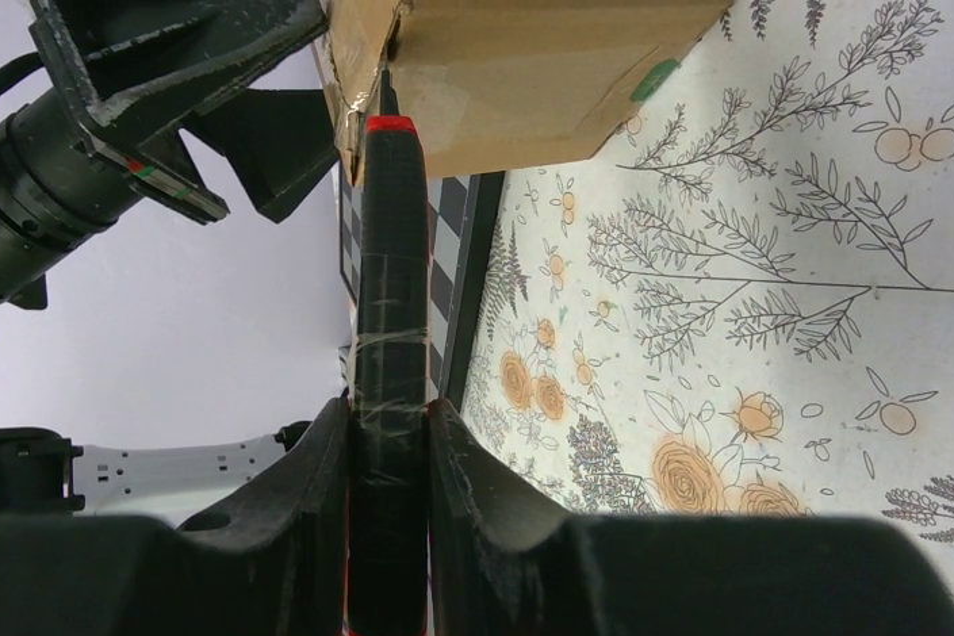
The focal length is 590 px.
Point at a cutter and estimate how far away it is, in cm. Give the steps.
Location: (389, 244)
Opposite edges: (355, 359), (428, 359)
Size in the image = 428 − 355 = 73 px
Physical size ≈ 1.6 cm
Distance from the camera = focal length × physical size ÷ size in the image = 590 × 1.6 ÷ 73 = 12.9 cm
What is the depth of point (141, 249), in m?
0.82
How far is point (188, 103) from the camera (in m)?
0.20
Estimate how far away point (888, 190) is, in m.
0.16
